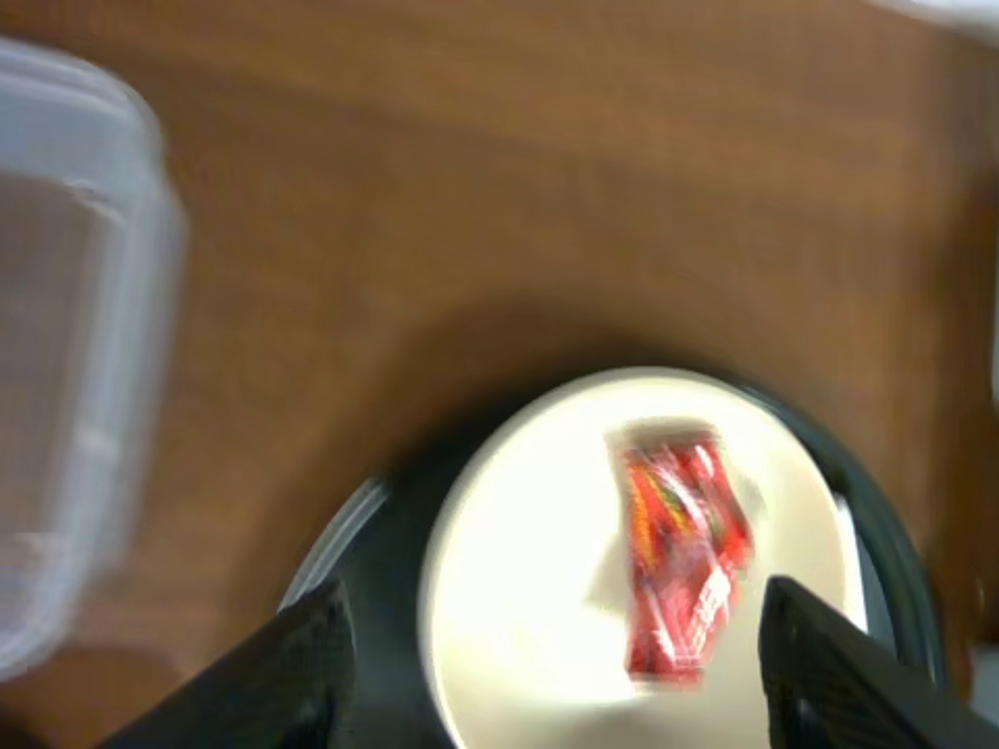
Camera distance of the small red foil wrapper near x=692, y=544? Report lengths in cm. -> 32.3
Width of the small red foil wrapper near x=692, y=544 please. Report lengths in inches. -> 2.3
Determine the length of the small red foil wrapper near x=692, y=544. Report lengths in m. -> 0.121
